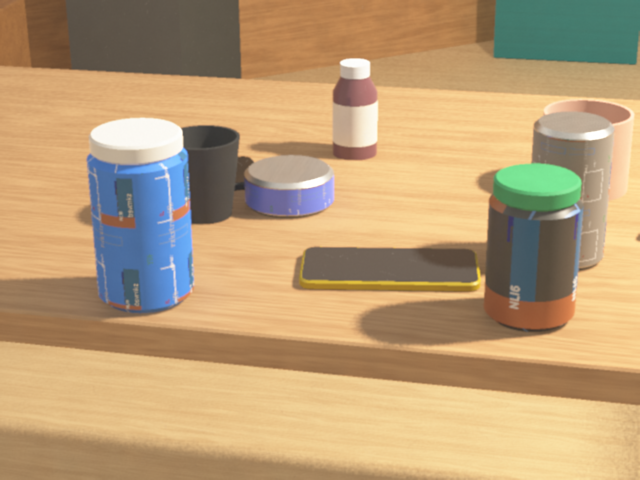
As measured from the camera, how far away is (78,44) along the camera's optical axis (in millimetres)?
3166

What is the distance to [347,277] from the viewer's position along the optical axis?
3.422 ft

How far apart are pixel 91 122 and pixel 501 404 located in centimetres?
98.1

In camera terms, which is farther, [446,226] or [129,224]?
[446,226]

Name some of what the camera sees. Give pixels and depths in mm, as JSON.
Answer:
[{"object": "bottle", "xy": [354, 112], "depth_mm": 1303}, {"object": "jar", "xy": [140, 214], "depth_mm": 965}]

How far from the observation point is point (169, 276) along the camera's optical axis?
3.261 feet

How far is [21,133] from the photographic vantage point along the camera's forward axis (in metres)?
1.415

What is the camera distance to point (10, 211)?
120.3 centimetres

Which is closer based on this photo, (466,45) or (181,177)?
(181,177)

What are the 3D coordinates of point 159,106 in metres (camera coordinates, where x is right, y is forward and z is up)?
(-0.190, 1.502, 0.158)

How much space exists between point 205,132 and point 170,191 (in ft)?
0.761

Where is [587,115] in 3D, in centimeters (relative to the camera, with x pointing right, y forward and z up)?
(22.4, 106.4, 10.4)

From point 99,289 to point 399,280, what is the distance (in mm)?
242

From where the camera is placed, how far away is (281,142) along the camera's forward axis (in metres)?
1.379

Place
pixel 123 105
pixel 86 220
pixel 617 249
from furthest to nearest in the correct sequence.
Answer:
1. pixel 123 105
2. pixel 86 220
3. pixel 617 249

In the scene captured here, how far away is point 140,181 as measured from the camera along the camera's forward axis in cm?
95.4

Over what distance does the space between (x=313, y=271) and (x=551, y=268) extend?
0.210m

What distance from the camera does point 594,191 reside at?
104.1 centimetres
